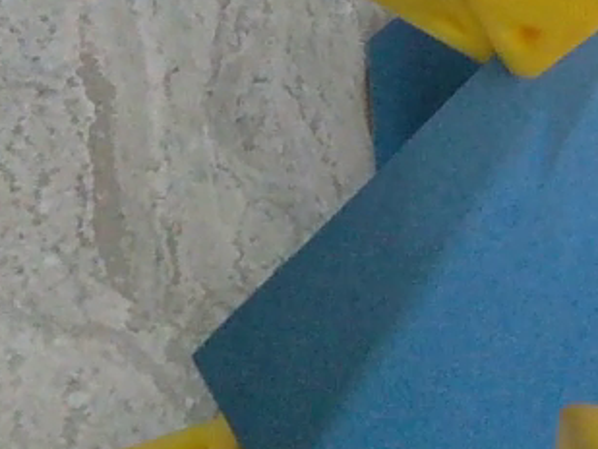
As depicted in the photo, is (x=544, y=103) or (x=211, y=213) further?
(x=211, y=213)

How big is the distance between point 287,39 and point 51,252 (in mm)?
66

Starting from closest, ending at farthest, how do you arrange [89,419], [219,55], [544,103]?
[544,103] → [89,419] → [219,55]

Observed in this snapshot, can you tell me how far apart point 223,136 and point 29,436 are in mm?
62

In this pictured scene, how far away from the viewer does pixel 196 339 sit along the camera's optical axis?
0.452ft

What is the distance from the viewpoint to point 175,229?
143mm

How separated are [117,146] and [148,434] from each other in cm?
5.1

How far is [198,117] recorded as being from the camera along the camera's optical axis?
0.151 meters

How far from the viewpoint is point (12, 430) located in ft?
0.410

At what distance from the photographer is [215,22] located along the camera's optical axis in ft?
0.521

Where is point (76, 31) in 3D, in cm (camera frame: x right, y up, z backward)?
(-4.2, 3.7, -14.8)

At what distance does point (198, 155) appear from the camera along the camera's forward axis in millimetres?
148

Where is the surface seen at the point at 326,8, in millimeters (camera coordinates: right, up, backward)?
(6, 49, -169)

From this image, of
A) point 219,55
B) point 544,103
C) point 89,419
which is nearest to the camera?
point 544,103

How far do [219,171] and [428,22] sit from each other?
63 millimetres

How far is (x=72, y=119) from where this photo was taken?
0.143 meters

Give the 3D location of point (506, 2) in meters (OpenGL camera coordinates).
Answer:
(0.023, 0.025, -0.082)

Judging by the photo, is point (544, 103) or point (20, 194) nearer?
point (544, 103)

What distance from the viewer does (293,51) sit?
0.163m

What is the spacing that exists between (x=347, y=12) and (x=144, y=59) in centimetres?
4.8

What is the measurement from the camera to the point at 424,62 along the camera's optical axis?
16.5 centimetres

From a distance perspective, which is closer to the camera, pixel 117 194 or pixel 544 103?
pixel 544 103

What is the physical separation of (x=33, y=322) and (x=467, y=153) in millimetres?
77
